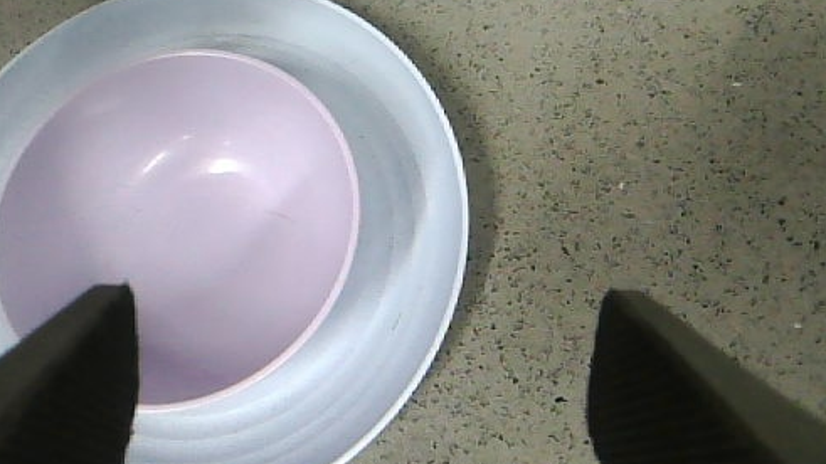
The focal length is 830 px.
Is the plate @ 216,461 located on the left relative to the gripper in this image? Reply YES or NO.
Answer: YES
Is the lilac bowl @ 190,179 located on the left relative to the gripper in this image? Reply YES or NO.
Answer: YES
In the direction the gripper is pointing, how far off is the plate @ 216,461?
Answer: 14.4 centimeters
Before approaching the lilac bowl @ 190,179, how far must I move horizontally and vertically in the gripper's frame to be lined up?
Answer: left by 7.6 centimeters, down by 7.5 centimeters
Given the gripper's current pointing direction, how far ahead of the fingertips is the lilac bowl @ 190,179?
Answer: 22.6 centimeters
